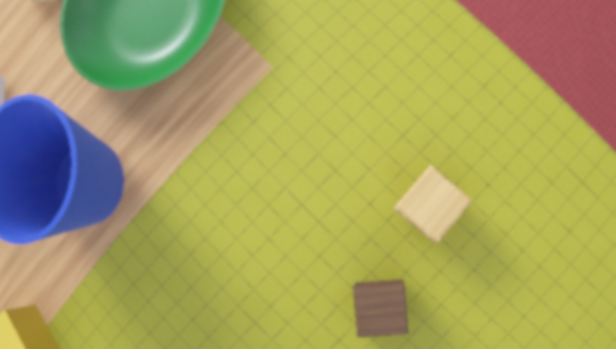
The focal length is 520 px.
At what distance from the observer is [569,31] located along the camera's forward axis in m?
0.923

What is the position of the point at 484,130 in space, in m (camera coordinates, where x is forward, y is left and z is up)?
(0.300, -0.105, 0.027)

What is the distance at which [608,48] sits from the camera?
908 millimetres

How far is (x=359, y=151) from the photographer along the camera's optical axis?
1.017 feet

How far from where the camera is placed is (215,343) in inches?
12.24

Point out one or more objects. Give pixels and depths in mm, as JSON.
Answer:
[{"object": "cup", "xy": [40, 171], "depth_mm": 318}, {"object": "block", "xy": [433, 203], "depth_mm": 272}, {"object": "bowl", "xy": [143, 4], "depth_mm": 338}, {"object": "cube", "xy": [18, 341], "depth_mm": 293}]

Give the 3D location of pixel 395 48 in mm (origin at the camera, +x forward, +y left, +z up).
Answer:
(314, -53, 78)

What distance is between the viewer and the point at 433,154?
0.303 meters

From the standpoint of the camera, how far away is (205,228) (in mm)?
319

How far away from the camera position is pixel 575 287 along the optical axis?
0.282m

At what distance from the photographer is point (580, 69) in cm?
91.2
